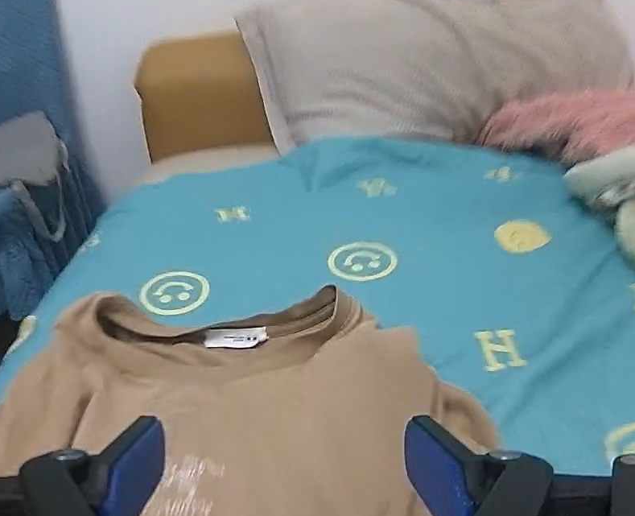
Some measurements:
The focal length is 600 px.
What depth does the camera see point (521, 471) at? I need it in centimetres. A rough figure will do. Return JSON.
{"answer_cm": 9}
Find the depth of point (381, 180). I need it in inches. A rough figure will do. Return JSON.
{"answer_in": 33}
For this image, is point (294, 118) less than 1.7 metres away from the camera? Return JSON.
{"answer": true}
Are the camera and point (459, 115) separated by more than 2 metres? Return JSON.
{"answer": false}
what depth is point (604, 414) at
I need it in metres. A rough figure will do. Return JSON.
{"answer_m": 0.42}
